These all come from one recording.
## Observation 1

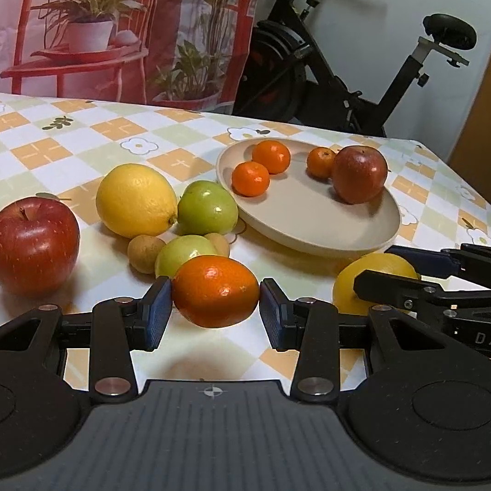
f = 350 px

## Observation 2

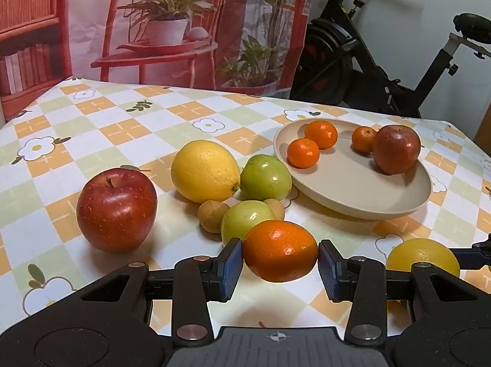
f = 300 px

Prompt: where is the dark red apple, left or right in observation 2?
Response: left

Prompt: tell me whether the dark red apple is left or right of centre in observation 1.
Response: right

